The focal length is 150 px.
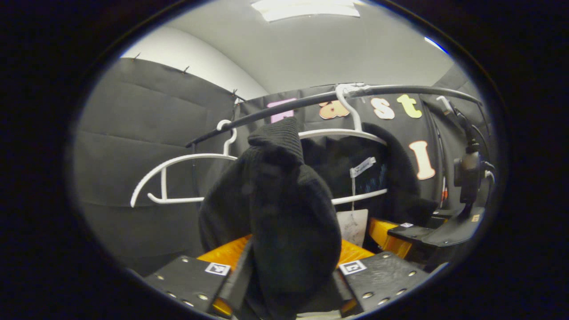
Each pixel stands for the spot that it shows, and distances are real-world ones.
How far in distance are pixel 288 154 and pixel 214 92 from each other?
1.403m

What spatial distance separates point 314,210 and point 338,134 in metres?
0.147

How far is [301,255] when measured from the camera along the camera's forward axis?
7.9 cm

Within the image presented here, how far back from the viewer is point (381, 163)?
205 millimetres

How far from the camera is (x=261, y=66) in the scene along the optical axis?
1.775 meters

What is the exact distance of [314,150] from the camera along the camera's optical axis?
7.80 inches

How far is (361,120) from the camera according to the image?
0.901 metres

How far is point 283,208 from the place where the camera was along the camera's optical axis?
92 mm

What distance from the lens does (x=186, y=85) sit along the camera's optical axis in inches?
31.73

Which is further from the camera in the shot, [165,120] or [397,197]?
[165,120]

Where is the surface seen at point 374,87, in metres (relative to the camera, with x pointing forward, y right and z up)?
(0.182, 0.163, 0.153)

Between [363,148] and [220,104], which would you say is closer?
[363,148]

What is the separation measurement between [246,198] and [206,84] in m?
1.414

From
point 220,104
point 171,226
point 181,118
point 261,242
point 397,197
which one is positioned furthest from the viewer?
point 220,104

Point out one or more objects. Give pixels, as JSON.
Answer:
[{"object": "bright light panel", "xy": [306, 9]}]

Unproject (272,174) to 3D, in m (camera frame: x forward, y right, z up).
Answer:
(0.100, -0.008, -0.009)

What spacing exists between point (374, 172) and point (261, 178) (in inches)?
7.90

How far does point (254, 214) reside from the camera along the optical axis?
0.316 feet
